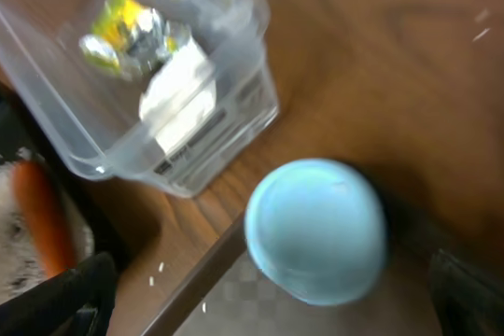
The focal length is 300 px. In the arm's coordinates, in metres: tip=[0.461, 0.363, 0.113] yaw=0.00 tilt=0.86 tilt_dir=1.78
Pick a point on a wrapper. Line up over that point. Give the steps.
Wrapper: pixel (128, 37)
Where the gripper would land: (292, 282)
Gap right in the image ≈ -0.168 m
Gap up in the image ≈ 0.224 m
Image right, in the arm's axes = (cos(yaw), sin(yaw)) = (cos(0.00), sin(0.00)) = (1.000, 0.000)
Image up, in the arm's axes = (-sin(yaw), cos(yaw)) = (0.000, 1.000)
Move = gap right · image right + gap up · image up = -0.168 · (1.000, 0.000) + 0.224 · (0.000, 1.000) = (-0.168, 0.224) m
New position = tip + move = (0.461, 0.363) + (-0.168, 0.224) = (0.293, 0.587) m
Length of the move = √((-0.168)² + 0.224²) = 0.280 m
Lined up before the move (within 0.02 m)? 0.280 ≥ 0.02, so no
